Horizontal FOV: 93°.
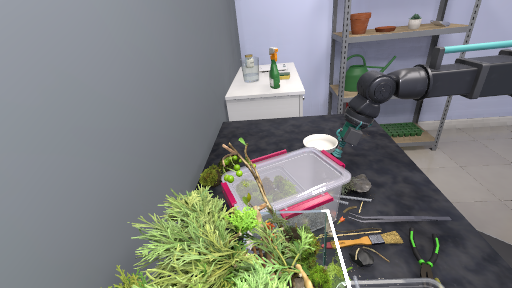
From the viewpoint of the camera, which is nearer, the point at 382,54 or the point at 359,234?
the point at 359,234

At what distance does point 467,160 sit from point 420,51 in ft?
3.375

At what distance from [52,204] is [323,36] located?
2.306m

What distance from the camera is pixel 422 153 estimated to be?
2.197 m

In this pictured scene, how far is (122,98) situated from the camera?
1.593 ft

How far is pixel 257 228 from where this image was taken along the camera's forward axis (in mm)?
324

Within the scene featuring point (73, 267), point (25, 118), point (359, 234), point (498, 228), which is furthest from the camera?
point (498, 228)

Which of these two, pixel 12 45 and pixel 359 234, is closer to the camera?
pixel 12 45

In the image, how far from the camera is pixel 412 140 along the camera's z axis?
7.272ft

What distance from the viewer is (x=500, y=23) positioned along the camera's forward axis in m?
2.063

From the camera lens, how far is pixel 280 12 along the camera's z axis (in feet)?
6.922

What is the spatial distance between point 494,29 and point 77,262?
3104 millimetres

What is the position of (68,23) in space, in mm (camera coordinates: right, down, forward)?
(-282, -181, 367)

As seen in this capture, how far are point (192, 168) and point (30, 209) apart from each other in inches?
21.97

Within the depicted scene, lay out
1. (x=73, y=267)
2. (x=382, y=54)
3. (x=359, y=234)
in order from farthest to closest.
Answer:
(x=382, y=54)
(x=359, y=234)
(x=73, y=267)

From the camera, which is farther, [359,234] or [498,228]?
[498,228]

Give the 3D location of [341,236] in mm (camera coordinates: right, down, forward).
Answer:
(214, 232, 610)

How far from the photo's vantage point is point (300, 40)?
2.210 m

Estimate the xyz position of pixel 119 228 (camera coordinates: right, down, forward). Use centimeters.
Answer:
(-25.5, 15.8, 45.5)

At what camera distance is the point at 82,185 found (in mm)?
376

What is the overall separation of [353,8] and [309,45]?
44.9 cm

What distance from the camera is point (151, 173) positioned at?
57.9 centimetres

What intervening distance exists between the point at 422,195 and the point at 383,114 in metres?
2.038
